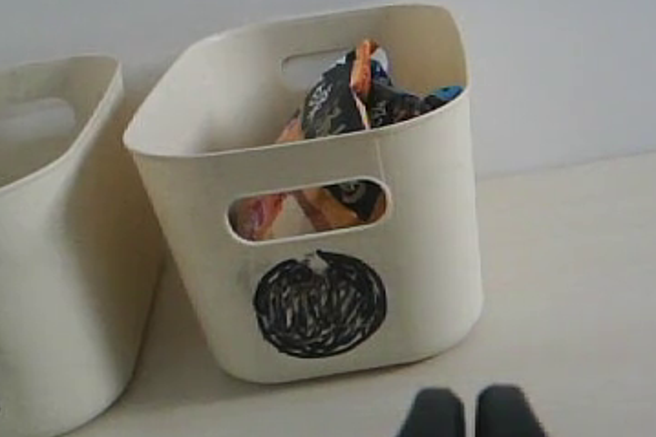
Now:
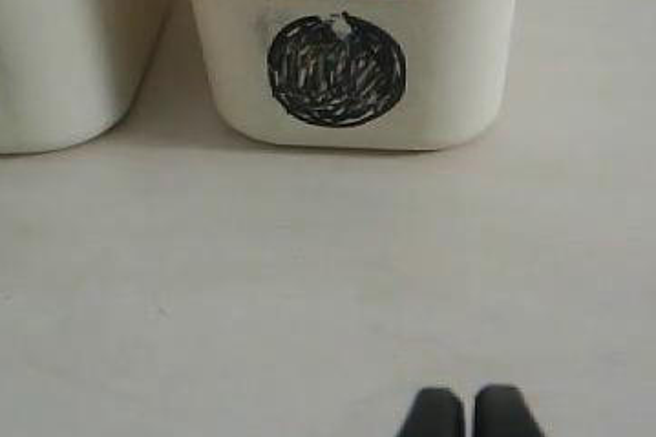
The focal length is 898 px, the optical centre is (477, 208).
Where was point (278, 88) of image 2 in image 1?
[268, 331]
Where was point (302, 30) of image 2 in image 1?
[282, 274]
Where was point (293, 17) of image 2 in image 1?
[271, 264]
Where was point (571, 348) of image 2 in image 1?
out of view
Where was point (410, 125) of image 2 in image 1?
[398, 339]
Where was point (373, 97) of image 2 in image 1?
[359, 322]
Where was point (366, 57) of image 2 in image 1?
[345, 286]
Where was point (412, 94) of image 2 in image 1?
[394, 311]
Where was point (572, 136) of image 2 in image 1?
[557, 317]
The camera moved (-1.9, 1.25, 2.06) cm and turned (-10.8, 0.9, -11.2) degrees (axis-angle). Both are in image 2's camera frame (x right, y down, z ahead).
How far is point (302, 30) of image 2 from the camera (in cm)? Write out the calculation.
Same point in image 1: (282, 274)
Lens distortion: small
Corrected for the turn = (282, 274) rotated by (10.8, -0.9, 11.2) degrees = (273, 64)
Parallax in y = 64 - 30 = 34 px
Pixels from centre = 64 - 208 = -144 px
Depth = (focal length * move down - pixels from centre * move ahead) / parallax = (898 * 1.25 - (-144) * 2.06) / 34 = (1122.5 - (-296.64)) / 34 = 1419.14 / 34 = 41.7 cm
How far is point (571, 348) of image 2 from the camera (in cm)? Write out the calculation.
Same point in image 1: out of view, so can't triangulate
Depth by eye ≈ 36.4 cm
